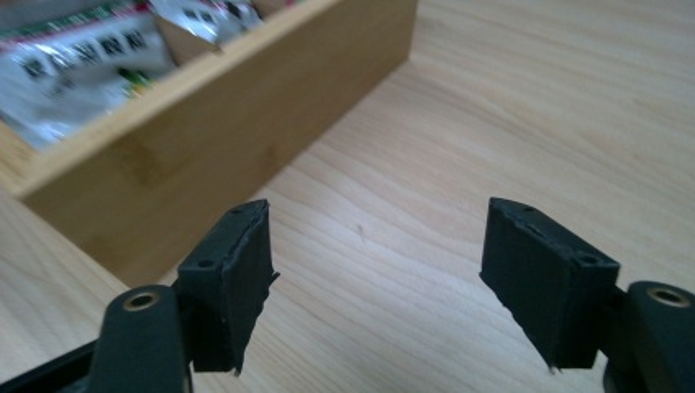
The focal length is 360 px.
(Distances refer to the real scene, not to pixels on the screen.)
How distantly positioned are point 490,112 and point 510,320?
0.135 meters

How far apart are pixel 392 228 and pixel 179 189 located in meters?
0.098

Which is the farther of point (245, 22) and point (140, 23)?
point (245, 22)

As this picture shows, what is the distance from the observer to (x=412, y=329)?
14.8cm

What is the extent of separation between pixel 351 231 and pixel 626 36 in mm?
290

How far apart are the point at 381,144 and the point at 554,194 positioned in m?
0.098

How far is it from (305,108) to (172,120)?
3.02 inches

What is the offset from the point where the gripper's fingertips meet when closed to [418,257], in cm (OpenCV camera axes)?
(2.5, 2.0, 5.5)

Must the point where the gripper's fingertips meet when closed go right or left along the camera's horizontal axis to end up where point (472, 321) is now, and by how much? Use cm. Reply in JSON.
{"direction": "right", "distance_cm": 4.5}

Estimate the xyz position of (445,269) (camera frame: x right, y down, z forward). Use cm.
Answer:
(4.6, 3.3, 16.4)

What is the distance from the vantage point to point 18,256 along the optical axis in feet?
0.542

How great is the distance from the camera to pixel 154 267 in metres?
0.152

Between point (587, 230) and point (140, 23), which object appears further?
point (587, 230)

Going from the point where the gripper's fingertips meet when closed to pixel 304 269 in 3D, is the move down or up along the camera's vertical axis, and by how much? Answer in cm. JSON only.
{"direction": "down", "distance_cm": 2.5}

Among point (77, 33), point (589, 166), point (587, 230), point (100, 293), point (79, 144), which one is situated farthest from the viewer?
point (589, 166)

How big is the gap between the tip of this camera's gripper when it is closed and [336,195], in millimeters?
78

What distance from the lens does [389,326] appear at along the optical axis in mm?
149

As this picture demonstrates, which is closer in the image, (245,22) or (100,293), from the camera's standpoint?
(100,293)

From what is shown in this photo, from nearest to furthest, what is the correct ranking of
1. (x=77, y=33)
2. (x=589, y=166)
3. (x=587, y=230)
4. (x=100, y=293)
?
(x=77, y=33) < (x=100, y=293) < (x=587, y=230) < (x=589, y=166)

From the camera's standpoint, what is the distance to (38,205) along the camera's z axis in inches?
3.96

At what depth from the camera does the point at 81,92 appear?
139mm

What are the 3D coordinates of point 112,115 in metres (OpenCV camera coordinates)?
(-0.075, -0.027, 0.114)

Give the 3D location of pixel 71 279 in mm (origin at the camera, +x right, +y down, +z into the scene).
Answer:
(-124, 37, 159)

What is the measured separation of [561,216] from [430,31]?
183mm

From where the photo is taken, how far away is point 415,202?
18.7 centimetres

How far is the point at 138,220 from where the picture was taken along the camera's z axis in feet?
0.436

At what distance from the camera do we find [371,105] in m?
0.231
